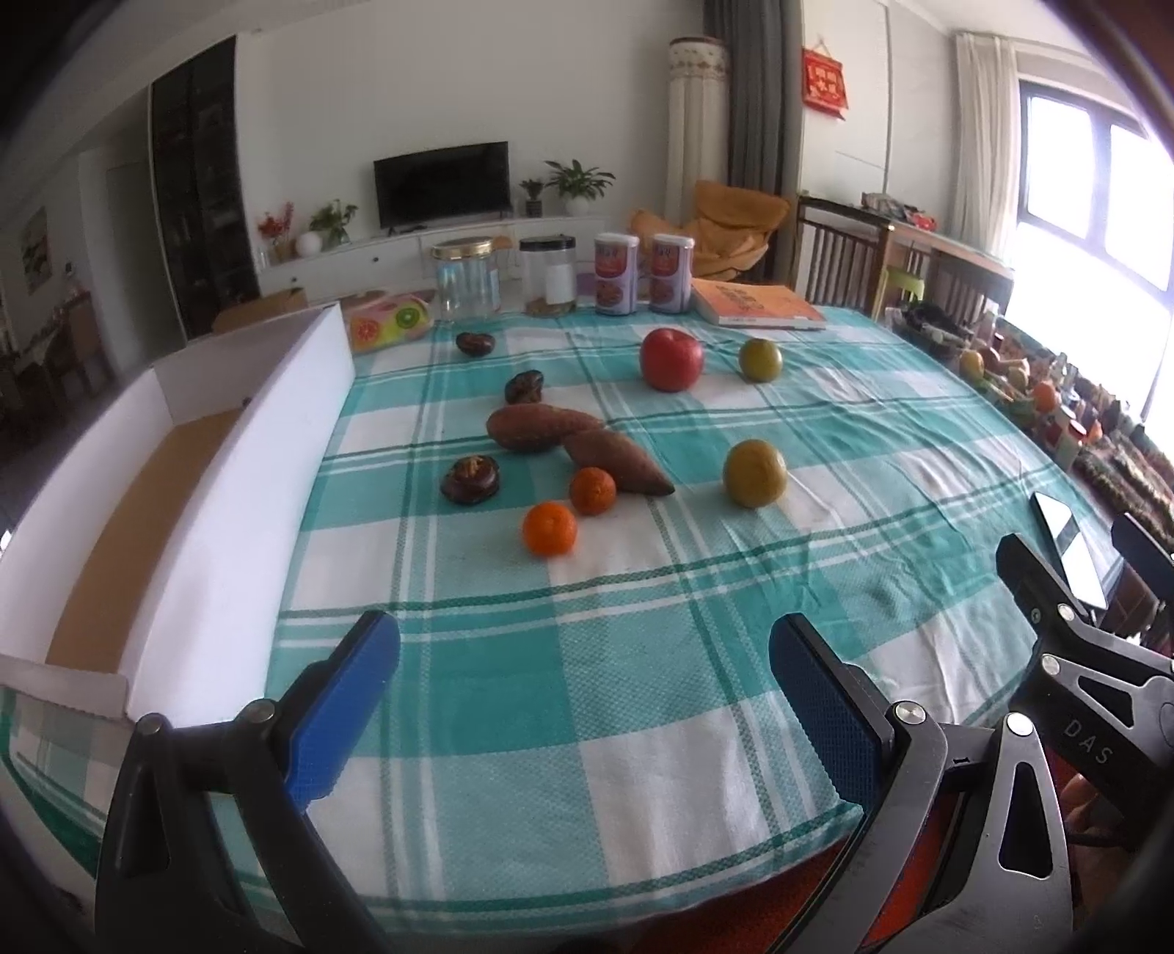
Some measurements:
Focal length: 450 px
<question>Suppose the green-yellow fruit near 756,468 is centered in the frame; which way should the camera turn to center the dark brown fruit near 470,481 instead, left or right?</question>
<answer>left</answer>
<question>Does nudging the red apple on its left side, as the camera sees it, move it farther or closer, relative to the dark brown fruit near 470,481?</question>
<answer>farther</answer>
